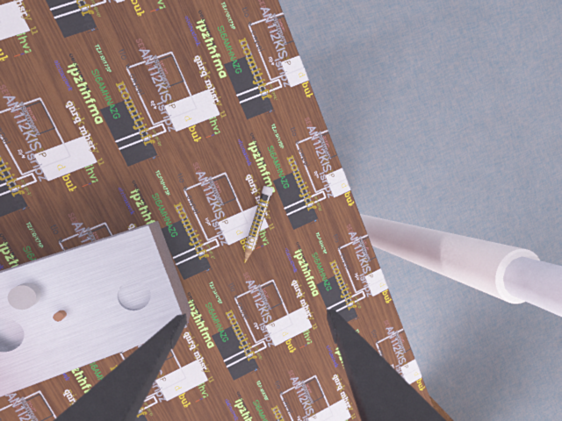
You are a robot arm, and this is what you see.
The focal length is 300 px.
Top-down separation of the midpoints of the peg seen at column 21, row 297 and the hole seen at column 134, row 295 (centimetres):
11.0 centimetres
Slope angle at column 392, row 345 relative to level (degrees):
0 deg
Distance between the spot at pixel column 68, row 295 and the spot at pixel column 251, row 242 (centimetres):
21.6 centimetres
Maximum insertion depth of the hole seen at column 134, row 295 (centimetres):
0.4 centimetres
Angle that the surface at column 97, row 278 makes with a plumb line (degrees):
90 deg
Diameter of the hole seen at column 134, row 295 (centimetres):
3.7 centimetres
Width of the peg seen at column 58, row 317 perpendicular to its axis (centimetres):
1.1 centimetres
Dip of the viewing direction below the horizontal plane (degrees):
79 deg
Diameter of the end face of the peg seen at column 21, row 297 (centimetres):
2.7 centimetres
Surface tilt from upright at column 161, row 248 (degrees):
1 deg
